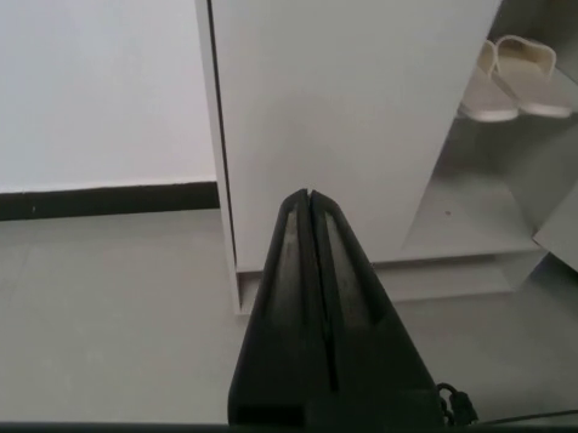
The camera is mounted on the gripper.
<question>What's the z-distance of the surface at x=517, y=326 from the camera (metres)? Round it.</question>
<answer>0.75 metres</answer>
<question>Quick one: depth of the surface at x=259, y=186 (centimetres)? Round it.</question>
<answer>49 centimetres</answer>
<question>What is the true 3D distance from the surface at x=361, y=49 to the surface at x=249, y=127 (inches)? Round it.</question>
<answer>5 inches</answer>
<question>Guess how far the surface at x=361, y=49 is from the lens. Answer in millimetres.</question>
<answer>381 millimetres</answer>
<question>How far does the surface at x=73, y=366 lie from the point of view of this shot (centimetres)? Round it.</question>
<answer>65 centimetres</answer>
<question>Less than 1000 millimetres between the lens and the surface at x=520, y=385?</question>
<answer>yes</answer>
